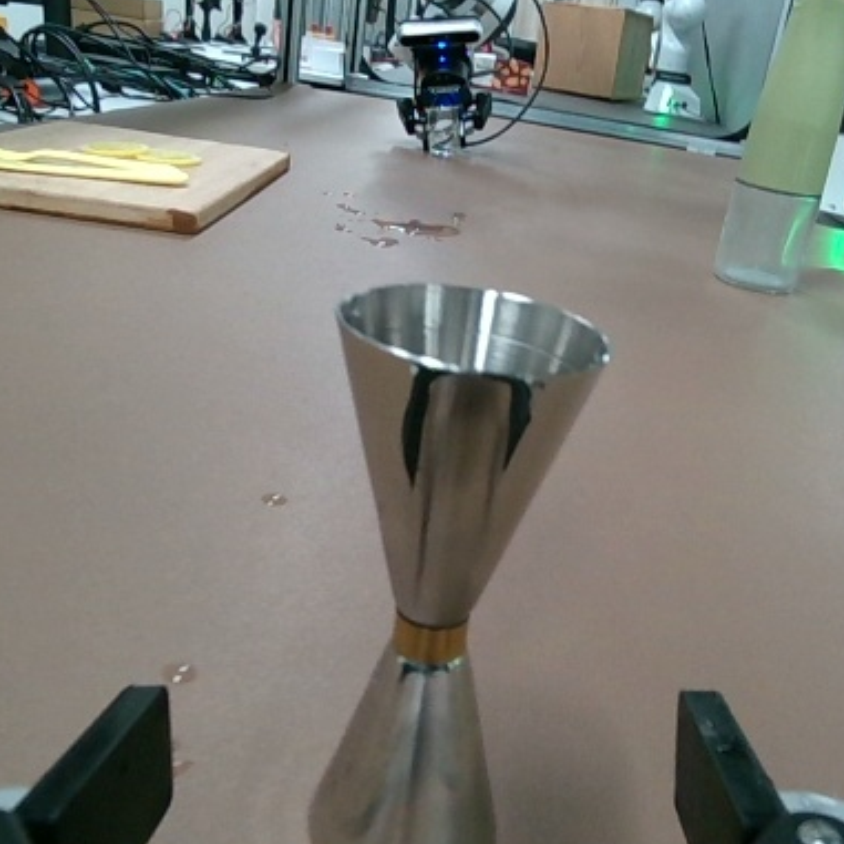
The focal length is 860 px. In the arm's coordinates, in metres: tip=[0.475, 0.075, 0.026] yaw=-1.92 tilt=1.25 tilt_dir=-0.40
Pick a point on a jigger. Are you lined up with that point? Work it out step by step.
Jigger: at (450, 572)
Going straight down, the gripper lands at: (428, 705)
Error right in the image ~ 0.001 m
Error up in the image ~ 0.004 m
Image right, in the arm's axes = (cos(yaw), sin(yaw)) = (cos(-1.92), sin(-1.92)) = (-0.342, -0.940)
Image up, in the arm's axes = (-sin(yaw), cos(yaw)) = (0.940, -0.342)
Move = error right * image right + error up * image up = 0.001 * (-0.342, -0.940) + 0.004 * (0.940, -0.342) = (0.003, -0.002) m
Goal = tip + move = (0.475, 0.075) + (0.003, -0.002) = (0.478, 0.073) m
Length of the move = sqrt(0.003**2 + (-0.002)**2) = 0.004 m
Lined up (within 0.02 m)? 0.004 < 0.02, so yes
